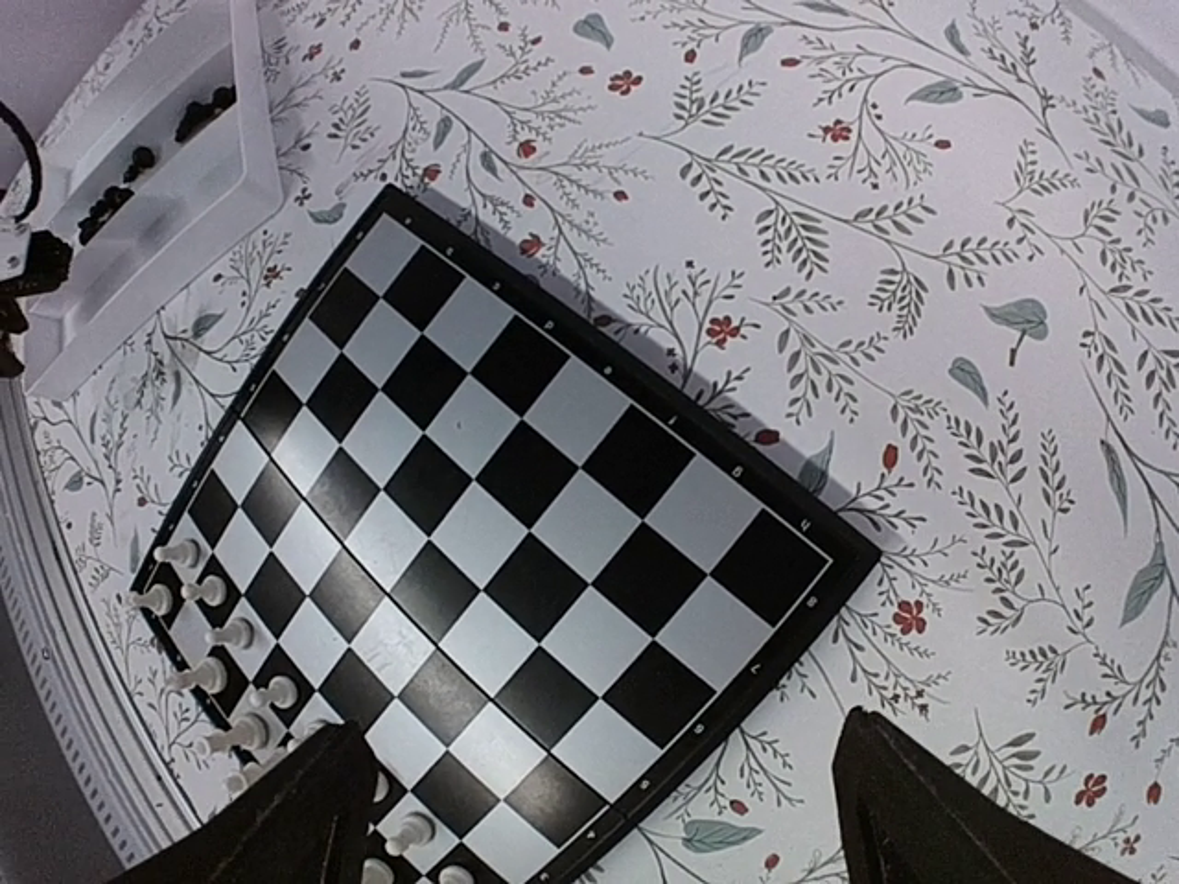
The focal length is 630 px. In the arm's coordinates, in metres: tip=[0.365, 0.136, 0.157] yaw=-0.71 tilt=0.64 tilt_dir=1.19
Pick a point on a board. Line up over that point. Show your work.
Board: at (505, 557)
Where the gripper would land: (684, 635)
Offset right in the picture: about -0.069 m
Offset up in the picture: about 0.030 m
Picture right, in the arm's axes = (cos(yaw), sin(yaw)) = (cos(-0.71), sin(-0.71)) = (0.758, -0.652)
Picture up, in the arm's axes = (-sin(yaw), cos(yaw)) = (0.652, 0.758)
Move = offset right * picture right + offset up * picture up = -0.069 * (0.758, -0.652) + 0.030 * (0.652, 0.758) = (-0.033, 0.068) m
New position = tip + move = (0.365, 0.136) + (-0.033, 0.068) = (0.332, 0.204) m
Distance to move = sqrt((-0.033)^2 + 0.068^2) = 0.076 m
Lined up to begin with (within 0.02 m)? 0.076 >= 0.02, so no
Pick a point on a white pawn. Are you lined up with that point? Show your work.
White pawn: at (181, 553)
Where the gripper would land: (684, 635)
Offset right in the picture: about -0.255 m
Offset up in the picture: about 0.026 m
Picture right, in the arm's axes = (cos(yaw), sin(yaw)) = (cos(-0.71), sin(-0.71)) = (0.758, -0.652)
Picture up, in the arm's axes = (-sin(yaw), cos(yaw)) = (0.652, 0.758)
Move = offset right * picture right + offset up * picture up = -0.255 * (0.758, -0.652) + 0.026 * (0.652, 0.758) = (-0.176, 0.186) m
New position = tip + move = (0.365, 0.136) + (-0.176, 0.186) = (0.189, 0.322) m
Distance to move = sqrt((-0.176)^2 + 0.186^2) = 0.256 m
Lined up (within 0.02 m)? 0.256 >= 0.02, so no
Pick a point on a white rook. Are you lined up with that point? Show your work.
White rook: at (210, 590)
Where the gripper would land: (684, 635)
Offset right in the picture: about -0.231 m
Offset up in the picture: about 0.009 m
Picture right, in the arm's axes = (cos(yaw), sin(yaw)) = (cos(-0.71), sin(-0.71)) = (0.758, -0.652)
Picture up, in the arm's axes = (-sin(yaw), cos(yaw)) = (0.652, 0.758)
Move = offset right * picture right + offset up * picture up = -0.231 * (0.758, -0.652) + 0.009 * (0.652, 0.758) = (-0.169, 0.157) m
New position = tip + move = (0.365, 0.136) + (-0.169, 0.157) = (0.196, 0.293) m
Distance to move = sqrt((-0.169)^2 + 0.157^2) = 0.231 m
Lined up (within 0.02 m)? 0.231 >= 0.02, so no
